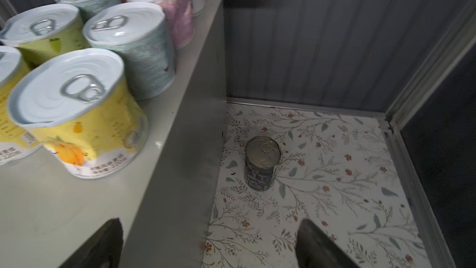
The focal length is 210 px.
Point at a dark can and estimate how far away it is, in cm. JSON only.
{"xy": [261, 163], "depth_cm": 42.9}
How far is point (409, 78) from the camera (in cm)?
54.2
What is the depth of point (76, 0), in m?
0.243
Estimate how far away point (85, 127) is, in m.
0.131
